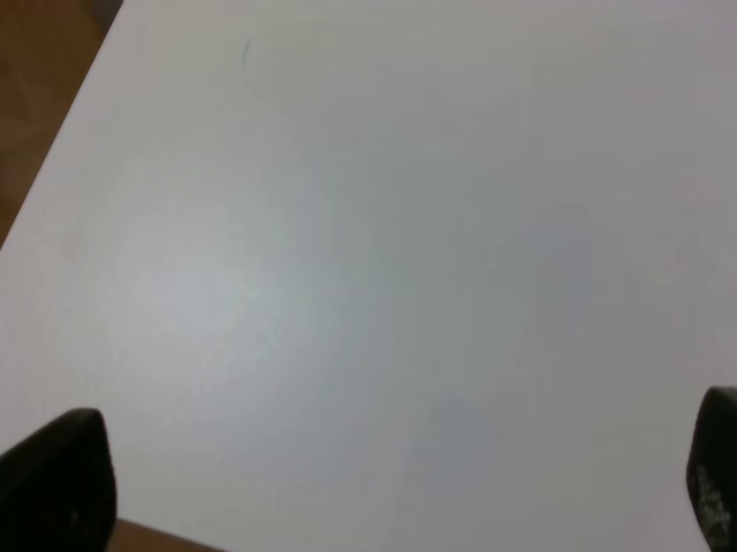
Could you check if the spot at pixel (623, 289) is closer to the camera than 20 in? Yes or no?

yes

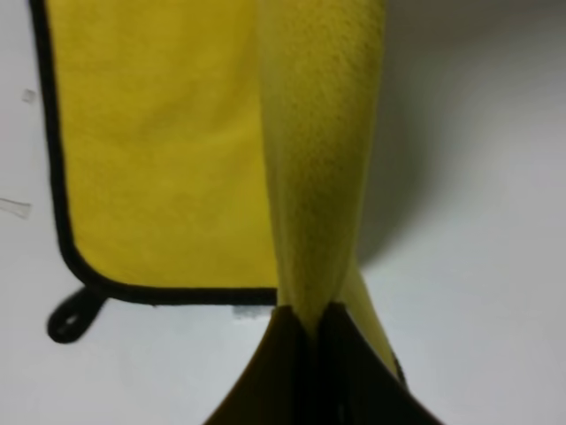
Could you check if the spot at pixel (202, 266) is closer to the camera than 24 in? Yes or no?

yes

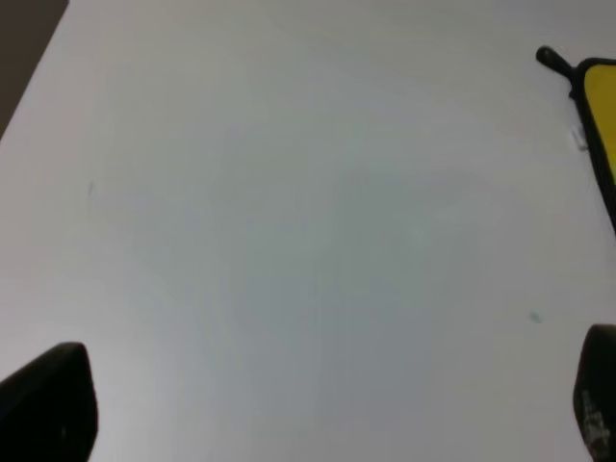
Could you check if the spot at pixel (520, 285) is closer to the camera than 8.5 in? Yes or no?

no

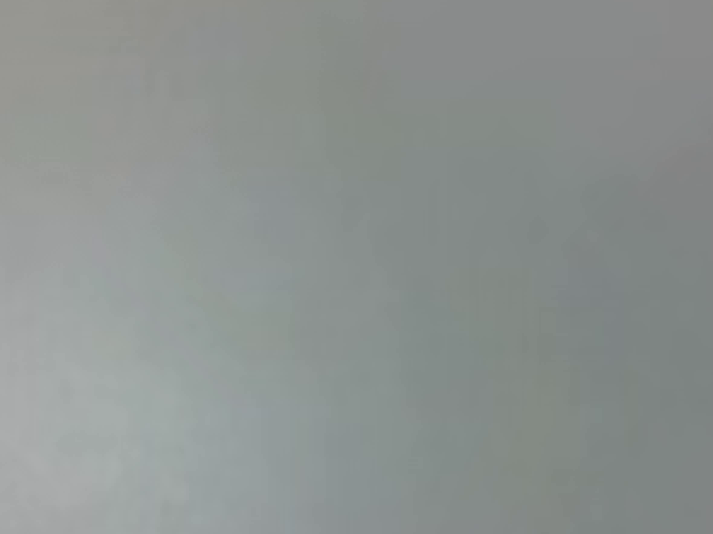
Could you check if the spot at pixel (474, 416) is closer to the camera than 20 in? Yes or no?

yes

